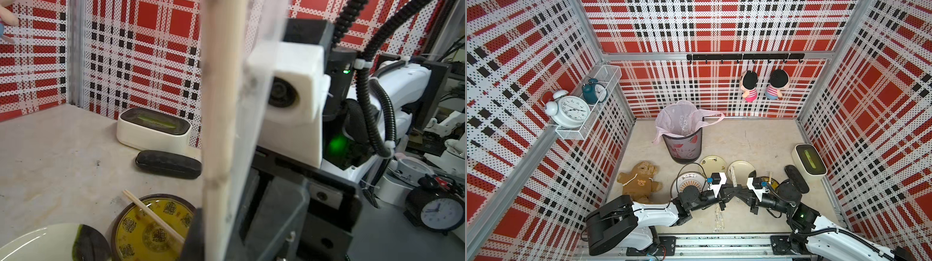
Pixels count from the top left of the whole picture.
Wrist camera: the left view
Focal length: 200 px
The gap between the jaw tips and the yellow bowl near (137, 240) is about 29.2 cm.
